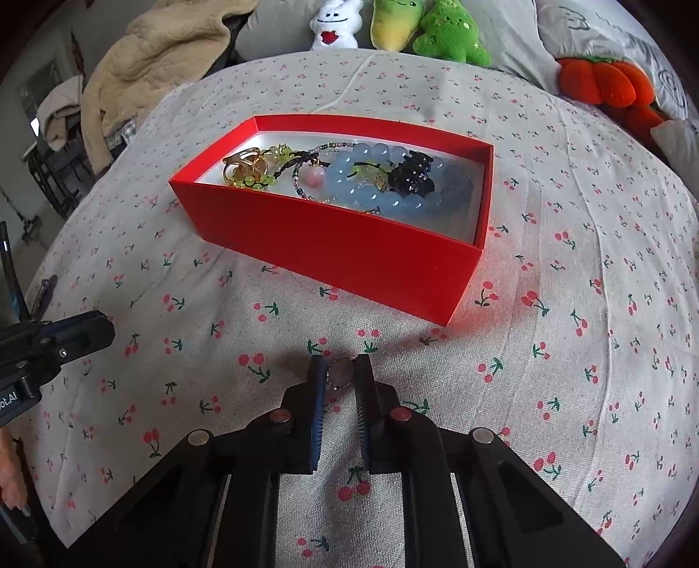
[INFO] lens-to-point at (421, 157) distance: 5 in
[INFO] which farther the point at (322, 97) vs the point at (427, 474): the point at (322, 97)
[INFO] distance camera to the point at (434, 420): 4 in
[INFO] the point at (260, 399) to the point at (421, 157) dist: 6 in
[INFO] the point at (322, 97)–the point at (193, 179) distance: 10 in
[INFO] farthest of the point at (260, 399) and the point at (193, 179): the point at (193, 179)
